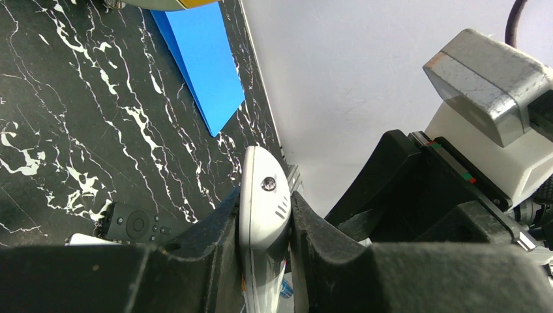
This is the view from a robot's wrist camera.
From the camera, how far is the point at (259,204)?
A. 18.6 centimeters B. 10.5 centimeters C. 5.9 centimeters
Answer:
B
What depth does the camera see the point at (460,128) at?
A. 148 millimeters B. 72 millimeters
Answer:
A
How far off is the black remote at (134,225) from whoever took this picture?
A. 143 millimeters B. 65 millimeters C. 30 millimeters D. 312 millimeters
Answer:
D
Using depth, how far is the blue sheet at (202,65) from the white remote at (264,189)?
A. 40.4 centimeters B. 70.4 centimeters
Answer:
A
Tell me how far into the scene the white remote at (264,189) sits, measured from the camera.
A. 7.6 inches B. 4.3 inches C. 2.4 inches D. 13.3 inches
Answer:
B
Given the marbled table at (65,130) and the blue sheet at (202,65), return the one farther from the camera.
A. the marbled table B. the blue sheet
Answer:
B
